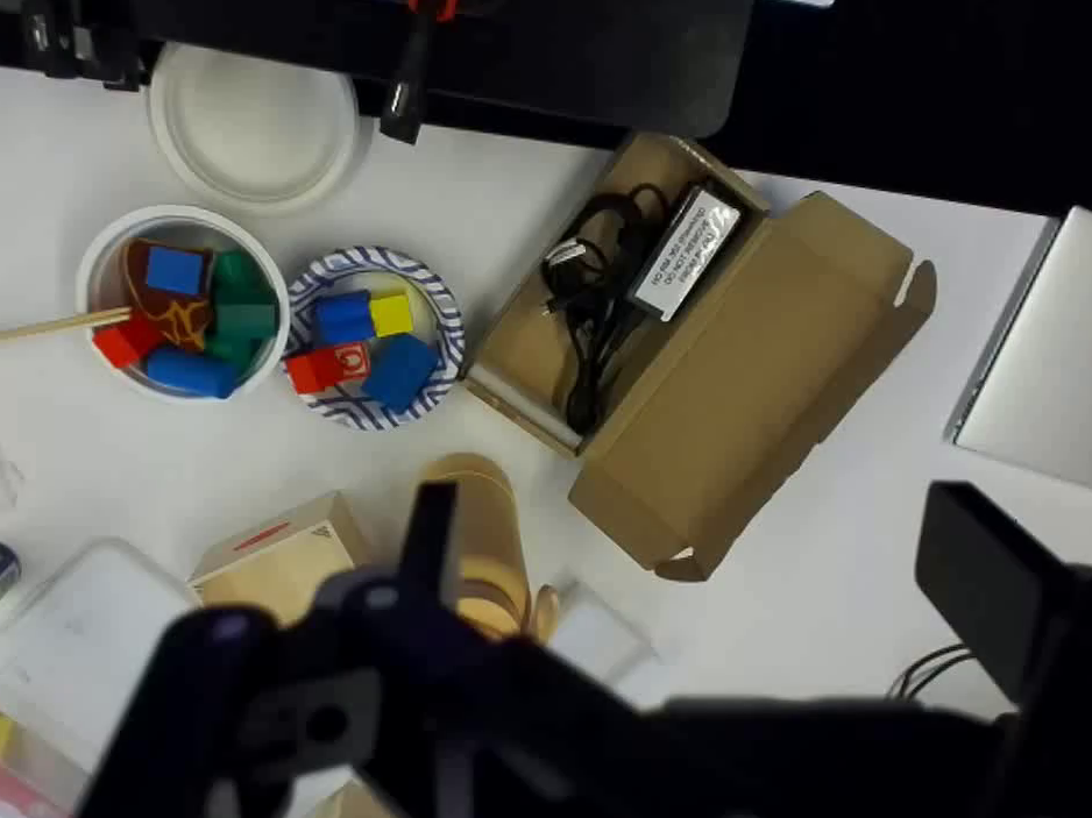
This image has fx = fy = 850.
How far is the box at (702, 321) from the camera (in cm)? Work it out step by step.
Real span ≈ 28.2 cm
Edges: (581, 471), (798, 204)
Span in pixels = √((798 - 581)² + (471 - 204)²) = 344 px
Depth = focal length × real span / span in pixels = 850 × 28.2 / 344 = 69.7 cm
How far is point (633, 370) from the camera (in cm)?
70.7
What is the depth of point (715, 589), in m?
0.83
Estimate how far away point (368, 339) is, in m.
0.70
